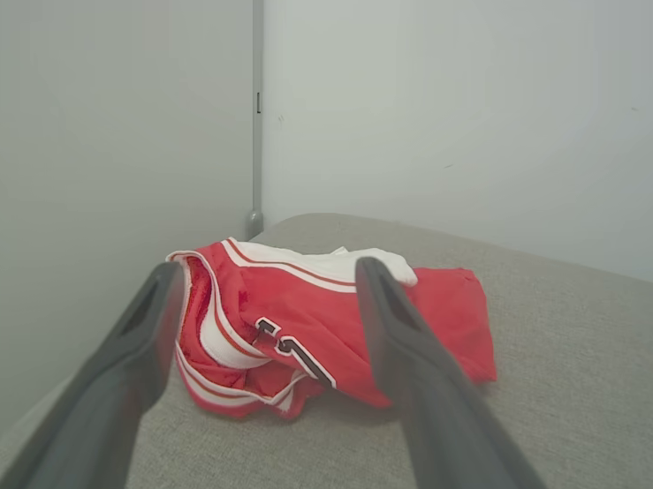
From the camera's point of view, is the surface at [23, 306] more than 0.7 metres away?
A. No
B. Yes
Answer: A. No
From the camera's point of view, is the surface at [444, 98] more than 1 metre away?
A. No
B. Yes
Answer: A. No
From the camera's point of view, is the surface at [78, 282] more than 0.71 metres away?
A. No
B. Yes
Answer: A. No
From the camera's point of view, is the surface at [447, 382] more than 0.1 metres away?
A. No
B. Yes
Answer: A. No
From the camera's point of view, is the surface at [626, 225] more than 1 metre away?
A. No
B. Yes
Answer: A. No
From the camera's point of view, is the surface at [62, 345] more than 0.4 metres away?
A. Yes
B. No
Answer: A. Yes
